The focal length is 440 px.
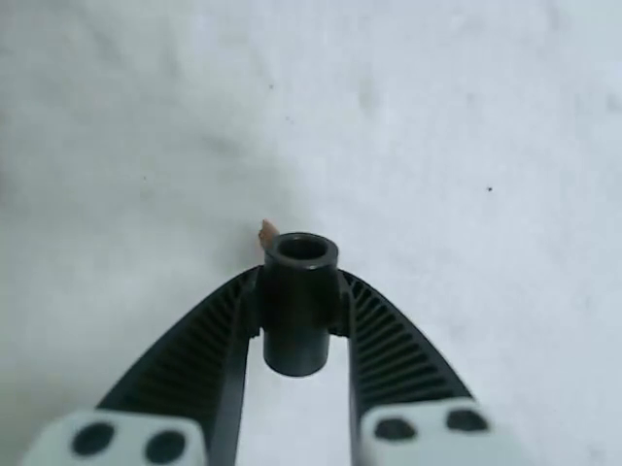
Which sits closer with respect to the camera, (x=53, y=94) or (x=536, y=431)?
(x=53, y=94)

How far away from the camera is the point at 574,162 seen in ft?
0.457

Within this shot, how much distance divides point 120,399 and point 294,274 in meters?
0.048

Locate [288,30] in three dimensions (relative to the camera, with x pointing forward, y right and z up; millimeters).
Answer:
(128, -10, 59)

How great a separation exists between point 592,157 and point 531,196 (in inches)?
0.86

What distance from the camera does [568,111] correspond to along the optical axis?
5.32 inches

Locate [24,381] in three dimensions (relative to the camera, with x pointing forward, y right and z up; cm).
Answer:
(15.7, -10.6, -5.3)

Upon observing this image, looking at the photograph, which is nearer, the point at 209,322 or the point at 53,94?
the point at 209,322

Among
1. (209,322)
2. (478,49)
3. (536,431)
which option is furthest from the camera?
(536,431)

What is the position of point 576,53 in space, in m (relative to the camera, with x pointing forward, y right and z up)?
(0.131, 0.076, 0.053)

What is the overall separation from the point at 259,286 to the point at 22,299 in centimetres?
8.8

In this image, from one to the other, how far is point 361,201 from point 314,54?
0.047m

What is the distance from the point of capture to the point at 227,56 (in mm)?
131

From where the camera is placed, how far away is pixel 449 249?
147 millimetres

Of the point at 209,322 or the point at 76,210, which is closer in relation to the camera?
the point at 209,322

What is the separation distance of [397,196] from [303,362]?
0.059 meters

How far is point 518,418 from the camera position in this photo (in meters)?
0.164

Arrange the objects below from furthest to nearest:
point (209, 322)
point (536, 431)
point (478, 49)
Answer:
point (536, 431) → point (478, 49) → point (209, 322)

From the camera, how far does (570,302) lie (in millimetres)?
152

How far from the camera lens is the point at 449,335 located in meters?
0.155

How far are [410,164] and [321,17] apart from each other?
0.166ft

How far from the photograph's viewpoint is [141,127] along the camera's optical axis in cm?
13.6

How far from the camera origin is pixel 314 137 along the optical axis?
0.448ft
